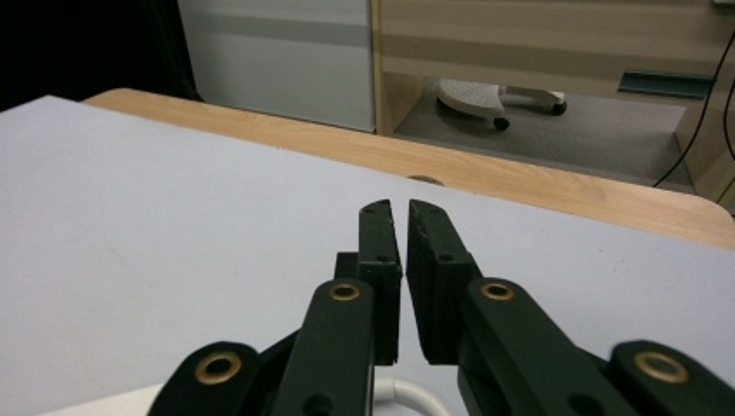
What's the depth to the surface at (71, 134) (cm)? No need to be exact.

44

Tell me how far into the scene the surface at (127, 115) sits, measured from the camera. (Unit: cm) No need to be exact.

47

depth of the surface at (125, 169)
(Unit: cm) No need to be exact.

37

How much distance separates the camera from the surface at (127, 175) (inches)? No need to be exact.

14

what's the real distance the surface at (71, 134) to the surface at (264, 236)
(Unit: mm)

326

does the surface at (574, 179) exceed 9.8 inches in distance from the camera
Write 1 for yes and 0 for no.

1

